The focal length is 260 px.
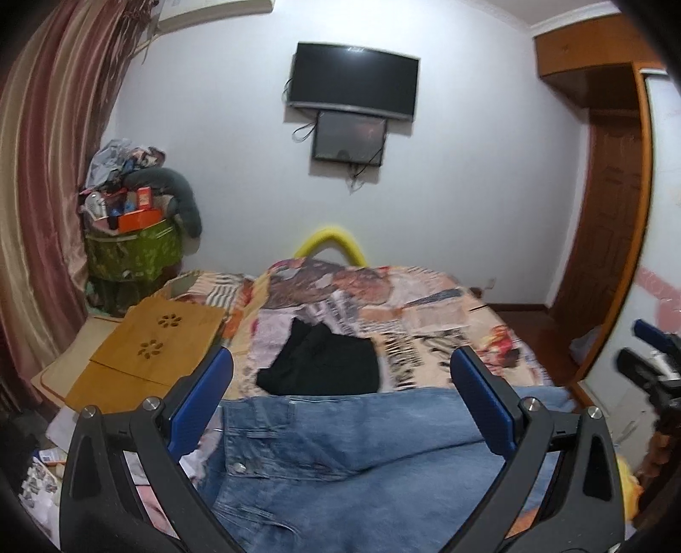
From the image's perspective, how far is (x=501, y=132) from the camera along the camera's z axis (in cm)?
136.9

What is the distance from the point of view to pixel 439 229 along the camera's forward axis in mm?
1635

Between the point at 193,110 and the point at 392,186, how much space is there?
137.3 centimetres

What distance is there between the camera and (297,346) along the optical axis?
605 mm

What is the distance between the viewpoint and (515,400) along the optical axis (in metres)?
0.067

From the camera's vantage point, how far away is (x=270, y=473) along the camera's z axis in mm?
303

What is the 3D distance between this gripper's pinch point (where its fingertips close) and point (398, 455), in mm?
317

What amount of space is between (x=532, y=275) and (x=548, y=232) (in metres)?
0.411

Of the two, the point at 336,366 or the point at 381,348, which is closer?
the point at 336,366

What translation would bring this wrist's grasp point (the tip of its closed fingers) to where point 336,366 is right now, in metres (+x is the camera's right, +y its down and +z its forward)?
(-0.011, 0.180, 0.455)

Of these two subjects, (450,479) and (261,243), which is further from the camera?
(261,243)

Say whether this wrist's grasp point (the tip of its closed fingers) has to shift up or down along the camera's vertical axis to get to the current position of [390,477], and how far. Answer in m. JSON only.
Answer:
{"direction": "down", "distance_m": 0.249}

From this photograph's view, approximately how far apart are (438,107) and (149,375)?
6.133 feet

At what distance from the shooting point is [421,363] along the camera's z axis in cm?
54.2

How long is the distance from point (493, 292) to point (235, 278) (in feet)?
6.218

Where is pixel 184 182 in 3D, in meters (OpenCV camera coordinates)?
(-0.928, -0.544, 1.269)

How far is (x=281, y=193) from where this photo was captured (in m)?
1.483

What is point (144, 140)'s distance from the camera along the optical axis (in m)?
1.223

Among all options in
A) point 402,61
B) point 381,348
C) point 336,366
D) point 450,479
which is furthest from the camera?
point 402,61

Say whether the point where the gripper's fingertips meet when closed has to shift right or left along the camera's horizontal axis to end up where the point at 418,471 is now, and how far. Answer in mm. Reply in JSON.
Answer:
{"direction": "right", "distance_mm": 108}

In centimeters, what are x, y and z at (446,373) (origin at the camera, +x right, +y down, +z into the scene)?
(22.9, 21.5, 51.1)

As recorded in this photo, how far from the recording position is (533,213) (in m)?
1.616

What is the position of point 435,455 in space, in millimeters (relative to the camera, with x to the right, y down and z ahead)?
(141, 270, 303)

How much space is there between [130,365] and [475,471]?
747 mm

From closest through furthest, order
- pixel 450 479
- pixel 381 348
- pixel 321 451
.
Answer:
pixel 450 479
pixel 321 451
pixel 381 348

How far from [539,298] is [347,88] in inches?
93.57

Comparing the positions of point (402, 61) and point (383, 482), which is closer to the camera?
point (383, 482)
